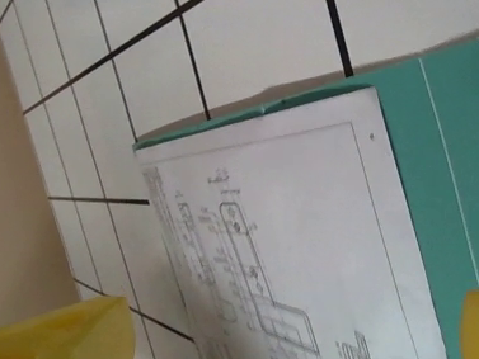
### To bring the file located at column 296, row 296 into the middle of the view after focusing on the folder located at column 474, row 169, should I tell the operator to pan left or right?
Left.

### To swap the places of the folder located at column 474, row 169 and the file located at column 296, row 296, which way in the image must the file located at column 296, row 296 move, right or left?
Right.

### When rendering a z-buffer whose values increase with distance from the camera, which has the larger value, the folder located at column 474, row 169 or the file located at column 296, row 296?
The file.

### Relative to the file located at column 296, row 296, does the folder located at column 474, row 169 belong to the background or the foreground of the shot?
The foreground.

